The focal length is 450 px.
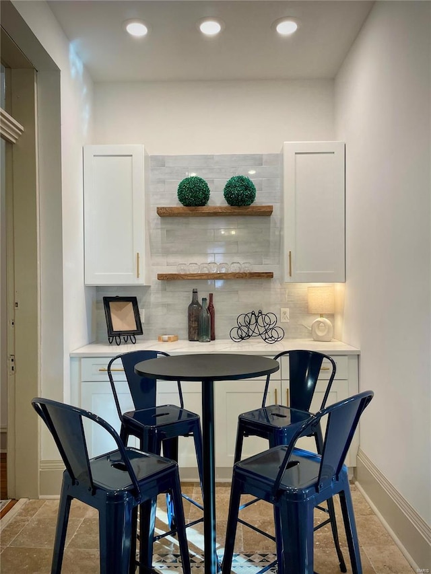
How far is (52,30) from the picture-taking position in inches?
110

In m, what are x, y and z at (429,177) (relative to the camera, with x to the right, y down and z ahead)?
(0.95, -0.49, 2.01)

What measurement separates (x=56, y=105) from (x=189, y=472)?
2.62m

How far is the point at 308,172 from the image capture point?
3406mm

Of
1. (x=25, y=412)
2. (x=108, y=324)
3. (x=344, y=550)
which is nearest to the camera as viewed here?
(x=344, y=550)

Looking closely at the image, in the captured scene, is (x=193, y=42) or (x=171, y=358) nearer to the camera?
(x=171, y=358)

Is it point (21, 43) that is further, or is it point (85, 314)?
point (85, 314)

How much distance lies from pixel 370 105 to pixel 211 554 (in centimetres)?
263

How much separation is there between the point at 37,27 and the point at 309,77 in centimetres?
210

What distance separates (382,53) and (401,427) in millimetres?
2076

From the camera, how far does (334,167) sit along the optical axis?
340 centimetres

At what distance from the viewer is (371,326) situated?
281 cm

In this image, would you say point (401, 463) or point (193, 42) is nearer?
point (401, 463)

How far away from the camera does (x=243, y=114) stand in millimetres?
3744

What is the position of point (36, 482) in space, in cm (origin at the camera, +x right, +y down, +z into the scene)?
(-116, 126, 291)

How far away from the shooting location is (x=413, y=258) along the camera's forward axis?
7.16 feet

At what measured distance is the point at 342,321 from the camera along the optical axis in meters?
3.53

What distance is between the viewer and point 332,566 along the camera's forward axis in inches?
83.8

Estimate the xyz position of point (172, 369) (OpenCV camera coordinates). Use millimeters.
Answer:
(-180, 349, 1904)

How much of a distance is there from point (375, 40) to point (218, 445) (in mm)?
2764

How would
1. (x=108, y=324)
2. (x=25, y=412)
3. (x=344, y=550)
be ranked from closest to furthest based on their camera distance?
(x=344, y=550)
(x=25, y=412)
(x=108, y=324)

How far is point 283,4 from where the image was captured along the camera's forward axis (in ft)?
8.98

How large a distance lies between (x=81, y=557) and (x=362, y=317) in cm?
213
